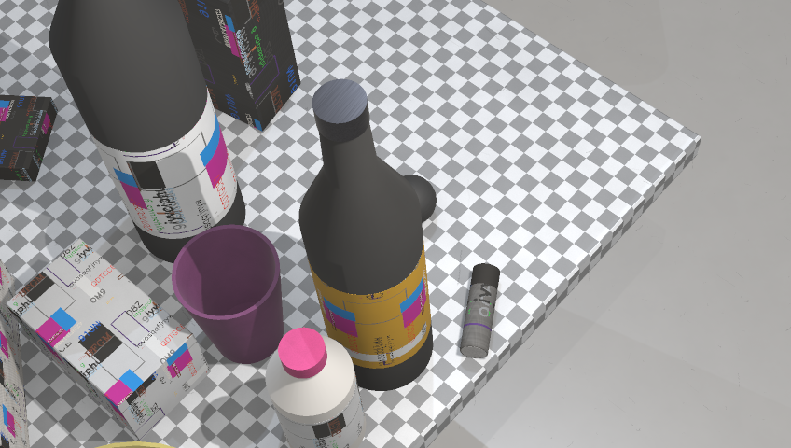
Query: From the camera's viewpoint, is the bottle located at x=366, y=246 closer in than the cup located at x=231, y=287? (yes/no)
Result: yes
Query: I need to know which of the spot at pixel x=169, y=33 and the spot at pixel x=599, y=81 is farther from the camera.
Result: the spot at pixel x=599, y=81
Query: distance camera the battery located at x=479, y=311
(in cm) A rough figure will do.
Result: approximately 90 cm
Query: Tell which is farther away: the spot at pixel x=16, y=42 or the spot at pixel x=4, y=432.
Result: the spot at pixel x=16, y=42
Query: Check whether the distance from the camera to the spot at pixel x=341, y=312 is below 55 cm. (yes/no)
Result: no
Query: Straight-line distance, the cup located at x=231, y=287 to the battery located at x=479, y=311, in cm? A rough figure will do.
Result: approximately 19 cm
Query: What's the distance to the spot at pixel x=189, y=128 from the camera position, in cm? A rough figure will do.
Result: approximately 83 cm
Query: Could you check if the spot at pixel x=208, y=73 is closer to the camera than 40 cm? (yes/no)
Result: no
